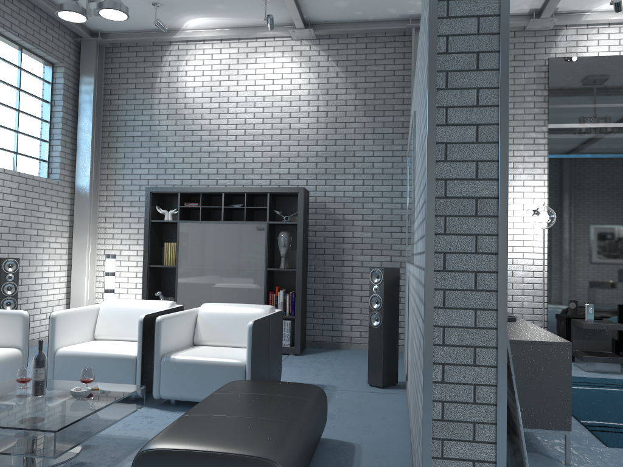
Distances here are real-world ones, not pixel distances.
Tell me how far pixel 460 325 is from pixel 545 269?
15.5 ft

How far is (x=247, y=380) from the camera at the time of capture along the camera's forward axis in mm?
3384

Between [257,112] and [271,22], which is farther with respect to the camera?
[257,112]

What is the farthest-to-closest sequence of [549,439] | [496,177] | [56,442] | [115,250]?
[115,250], [549,439], [56,442], [496,177]

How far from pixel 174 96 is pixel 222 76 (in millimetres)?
689

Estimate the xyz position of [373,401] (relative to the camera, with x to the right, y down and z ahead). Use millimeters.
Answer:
(488, 1324, 4261)

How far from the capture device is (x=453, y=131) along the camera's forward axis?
83.5 inches

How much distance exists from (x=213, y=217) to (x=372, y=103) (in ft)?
7.97

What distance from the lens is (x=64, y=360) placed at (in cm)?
408

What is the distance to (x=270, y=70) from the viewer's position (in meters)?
6.93

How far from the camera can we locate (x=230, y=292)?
627 cm

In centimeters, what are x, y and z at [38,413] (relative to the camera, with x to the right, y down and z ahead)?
(-139, 92, 275)

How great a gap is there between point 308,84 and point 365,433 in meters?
4.65

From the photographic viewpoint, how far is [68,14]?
184 inches

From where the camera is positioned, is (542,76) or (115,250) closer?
(542,76)

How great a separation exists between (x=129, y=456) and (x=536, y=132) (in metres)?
5.57

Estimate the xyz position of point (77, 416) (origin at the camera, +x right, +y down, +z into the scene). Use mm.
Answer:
(-1172, 919, 2703)

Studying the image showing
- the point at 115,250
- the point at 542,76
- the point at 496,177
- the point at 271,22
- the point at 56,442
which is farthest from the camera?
the point at 115,250

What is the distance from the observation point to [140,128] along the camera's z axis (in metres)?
7.17

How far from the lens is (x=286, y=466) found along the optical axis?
217cm

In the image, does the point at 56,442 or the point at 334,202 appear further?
the point at 334,202

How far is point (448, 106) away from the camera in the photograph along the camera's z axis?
6.99ft

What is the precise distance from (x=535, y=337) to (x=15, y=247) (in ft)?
17.8
